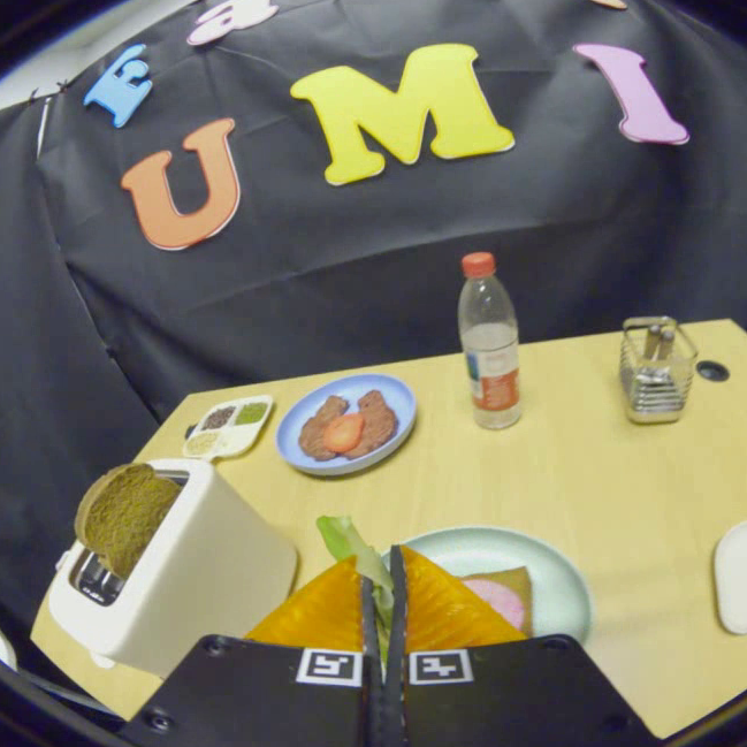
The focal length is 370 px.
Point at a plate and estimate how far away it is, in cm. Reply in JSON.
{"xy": [352, 386], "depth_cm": 59.5}
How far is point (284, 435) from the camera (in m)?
0.519
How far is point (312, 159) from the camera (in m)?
0.566
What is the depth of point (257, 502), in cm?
43.0
